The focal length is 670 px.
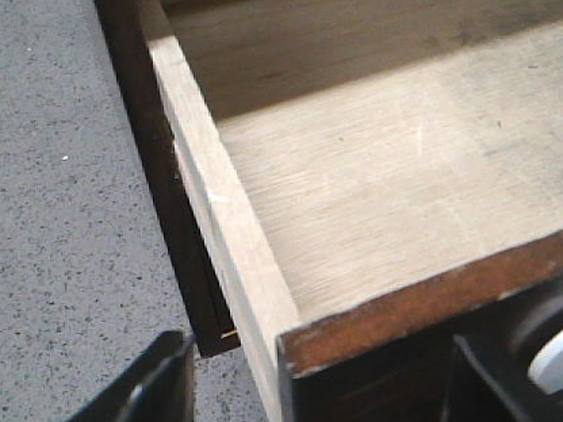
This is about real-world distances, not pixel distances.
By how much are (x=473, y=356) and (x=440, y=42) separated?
0.686 feet

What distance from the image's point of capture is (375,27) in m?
0.286

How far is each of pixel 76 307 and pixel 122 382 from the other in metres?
0.283

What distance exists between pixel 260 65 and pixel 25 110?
0.269 m

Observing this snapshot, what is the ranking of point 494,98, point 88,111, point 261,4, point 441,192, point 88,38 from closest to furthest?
point 441,192 < point 494,98 < point 261,4 < point 88,111 < point 88,38

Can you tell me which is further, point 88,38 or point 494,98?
point 88,38

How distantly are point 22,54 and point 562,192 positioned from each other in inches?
16.90

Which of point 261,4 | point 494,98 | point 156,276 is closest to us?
point 494,98

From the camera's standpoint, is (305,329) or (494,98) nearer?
(305,329)

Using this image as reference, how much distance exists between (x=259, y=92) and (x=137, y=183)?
0.602 feet

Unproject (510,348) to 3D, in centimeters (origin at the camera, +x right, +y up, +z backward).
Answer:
(4.5, -2.7, -13.0)

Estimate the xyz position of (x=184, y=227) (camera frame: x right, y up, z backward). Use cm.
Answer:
(-3.8, -0.7, -26.5)

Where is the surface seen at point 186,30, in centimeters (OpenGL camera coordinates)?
(-3.9, 7.4, -27.5)

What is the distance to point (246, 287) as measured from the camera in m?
0.133

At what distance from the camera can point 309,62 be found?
271 millimetres

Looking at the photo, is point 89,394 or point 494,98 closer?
point 494,98

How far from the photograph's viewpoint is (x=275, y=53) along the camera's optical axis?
0.272 metres

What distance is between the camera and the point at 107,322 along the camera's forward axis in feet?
1.161

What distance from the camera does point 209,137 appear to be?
162mm

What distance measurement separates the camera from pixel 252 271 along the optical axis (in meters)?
0.135

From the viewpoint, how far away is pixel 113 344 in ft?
1.132

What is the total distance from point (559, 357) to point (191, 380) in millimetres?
75

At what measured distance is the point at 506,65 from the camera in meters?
0.276
